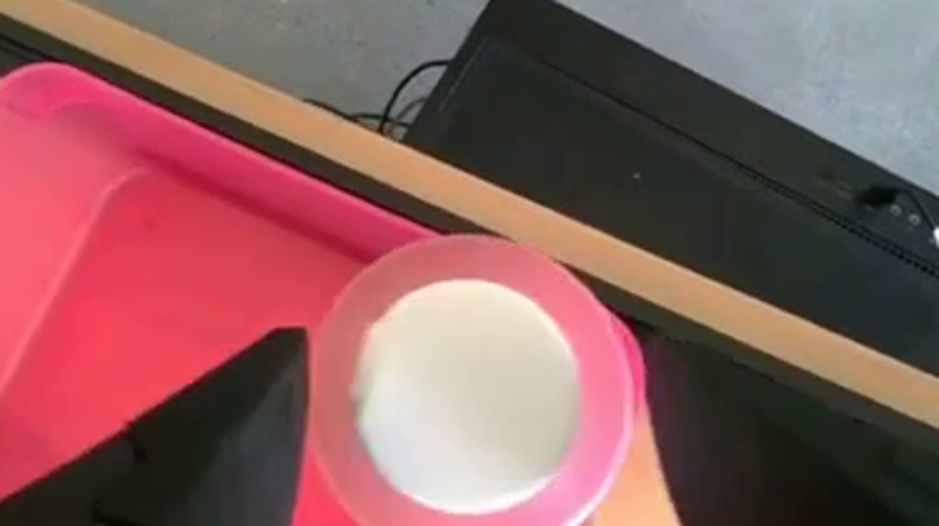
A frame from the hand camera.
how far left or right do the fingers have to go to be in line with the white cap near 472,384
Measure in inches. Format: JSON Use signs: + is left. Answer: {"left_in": 0.1}
